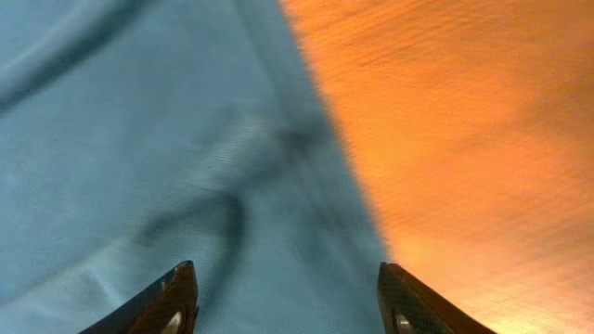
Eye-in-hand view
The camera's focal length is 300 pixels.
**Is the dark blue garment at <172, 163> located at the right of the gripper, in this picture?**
Nope

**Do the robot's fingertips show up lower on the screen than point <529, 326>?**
Nope

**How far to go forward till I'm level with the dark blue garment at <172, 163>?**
Roughly 2.9 inches

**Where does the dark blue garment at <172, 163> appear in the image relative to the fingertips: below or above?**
Above

